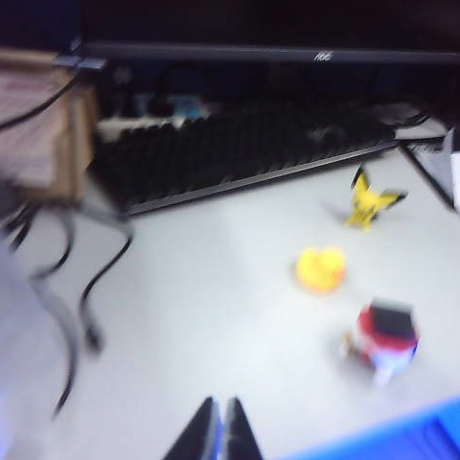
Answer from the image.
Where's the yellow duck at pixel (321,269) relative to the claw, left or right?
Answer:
Right, that's it.
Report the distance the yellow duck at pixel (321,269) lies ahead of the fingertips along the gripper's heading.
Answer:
Something like 11.8 inches.
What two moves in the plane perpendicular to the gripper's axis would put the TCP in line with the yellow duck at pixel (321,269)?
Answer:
It's 2.5 inches to the right and 6.6 inches down.
